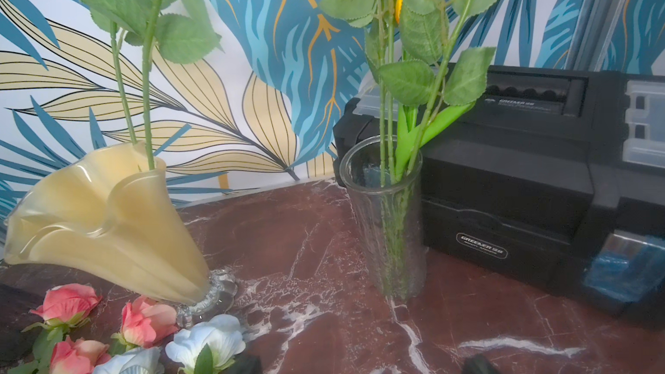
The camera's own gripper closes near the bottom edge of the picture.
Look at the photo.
[INFO] jaw tip to the black toolbox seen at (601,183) distance: 259 millimeters
